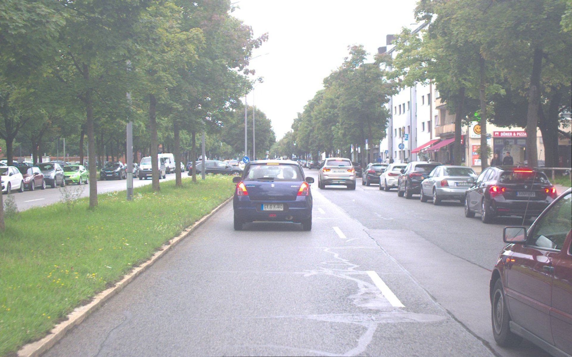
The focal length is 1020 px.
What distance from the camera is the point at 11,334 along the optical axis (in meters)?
7.60

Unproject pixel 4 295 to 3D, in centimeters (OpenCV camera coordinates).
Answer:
(-263, 113, 964)

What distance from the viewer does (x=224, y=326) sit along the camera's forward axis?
9.17m

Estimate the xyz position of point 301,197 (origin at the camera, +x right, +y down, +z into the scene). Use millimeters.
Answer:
(346, 460, 20785)

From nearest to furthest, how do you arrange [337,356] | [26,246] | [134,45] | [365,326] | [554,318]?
[554,318]
[337,356]
[365,326]
[26,246]
[134,45]

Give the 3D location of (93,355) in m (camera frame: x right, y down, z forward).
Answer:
(-1.46, 1.37, 7.80)

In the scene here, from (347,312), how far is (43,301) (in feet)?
9.85

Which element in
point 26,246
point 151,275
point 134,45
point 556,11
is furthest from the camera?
point 556,11

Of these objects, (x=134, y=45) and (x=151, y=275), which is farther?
(x=134, y=45)

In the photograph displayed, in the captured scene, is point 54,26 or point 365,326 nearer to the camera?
point 365,326

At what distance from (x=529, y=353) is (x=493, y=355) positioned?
0.61 meters

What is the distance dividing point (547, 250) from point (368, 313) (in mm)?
3060

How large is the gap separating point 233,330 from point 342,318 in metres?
1.33

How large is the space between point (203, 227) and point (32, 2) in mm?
7337

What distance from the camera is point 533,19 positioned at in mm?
25117

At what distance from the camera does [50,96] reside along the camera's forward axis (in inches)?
873

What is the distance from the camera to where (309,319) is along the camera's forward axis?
9.57 meters

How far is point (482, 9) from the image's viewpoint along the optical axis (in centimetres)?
2502

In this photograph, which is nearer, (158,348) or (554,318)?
(554,318)

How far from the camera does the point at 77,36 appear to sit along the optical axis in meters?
15.9

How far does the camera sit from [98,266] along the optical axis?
1202 cm

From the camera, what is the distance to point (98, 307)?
31.9 ft

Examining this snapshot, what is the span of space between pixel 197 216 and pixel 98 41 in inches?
230
